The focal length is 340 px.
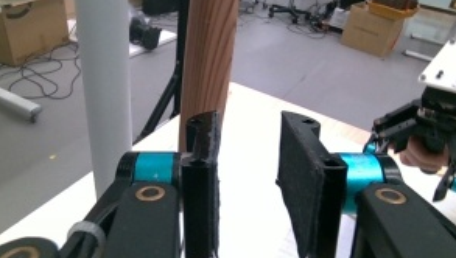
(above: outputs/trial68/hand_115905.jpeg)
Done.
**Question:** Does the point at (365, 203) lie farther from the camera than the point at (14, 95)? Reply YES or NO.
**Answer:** NO

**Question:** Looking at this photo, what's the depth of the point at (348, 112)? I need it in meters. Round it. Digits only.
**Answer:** 2.2

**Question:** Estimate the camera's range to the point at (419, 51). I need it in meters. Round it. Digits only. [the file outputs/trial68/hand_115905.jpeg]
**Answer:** 3.4

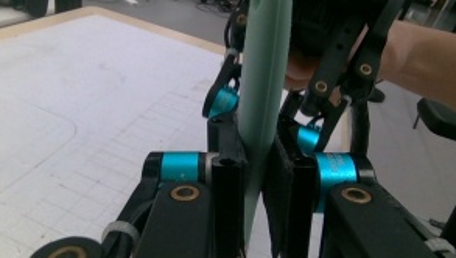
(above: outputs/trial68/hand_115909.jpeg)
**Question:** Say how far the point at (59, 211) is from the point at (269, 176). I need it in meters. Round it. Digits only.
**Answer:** 0.2

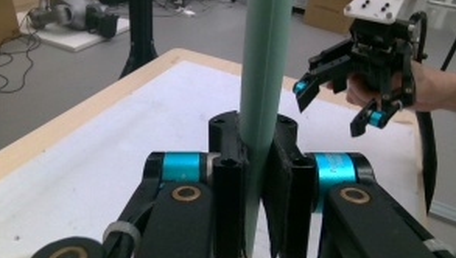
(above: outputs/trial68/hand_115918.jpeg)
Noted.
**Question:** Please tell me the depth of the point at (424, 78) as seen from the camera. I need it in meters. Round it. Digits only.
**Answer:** 0.4

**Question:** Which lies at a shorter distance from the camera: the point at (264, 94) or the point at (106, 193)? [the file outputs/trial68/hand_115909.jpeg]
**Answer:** point at (264, 94)

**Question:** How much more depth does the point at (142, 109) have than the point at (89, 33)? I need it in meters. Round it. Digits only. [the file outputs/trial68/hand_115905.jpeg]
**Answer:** 1.8

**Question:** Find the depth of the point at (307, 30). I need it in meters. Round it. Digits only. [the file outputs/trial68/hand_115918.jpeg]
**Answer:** 3.1

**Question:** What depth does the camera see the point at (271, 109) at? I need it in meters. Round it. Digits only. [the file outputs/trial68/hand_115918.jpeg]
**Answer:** 0.1

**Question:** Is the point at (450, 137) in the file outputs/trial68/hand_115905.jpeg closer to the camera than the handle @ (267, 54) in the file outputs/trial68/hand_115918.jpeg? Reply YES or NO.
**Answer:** NO

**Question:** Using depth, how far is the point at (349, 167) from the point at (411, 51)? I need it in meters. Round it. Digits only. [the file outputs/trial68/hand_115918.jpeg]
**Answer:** 0.3

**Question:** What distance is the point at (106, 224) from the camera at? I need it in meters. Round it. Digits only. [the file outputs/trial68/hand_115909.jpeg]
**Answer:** 0.3

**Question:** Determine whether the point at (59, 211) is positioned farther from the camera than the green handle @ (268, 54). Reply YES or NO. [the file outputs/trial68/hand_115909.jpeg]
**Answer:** YES

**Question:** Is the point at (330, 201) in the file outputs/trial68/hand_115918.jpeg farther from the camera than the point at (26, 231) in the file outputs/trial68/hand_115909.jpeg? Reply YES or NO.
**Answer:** NO

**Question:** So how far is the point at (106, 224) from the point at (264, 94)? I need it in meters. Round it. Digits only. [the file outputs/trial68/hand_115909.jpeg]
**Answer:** 0.2

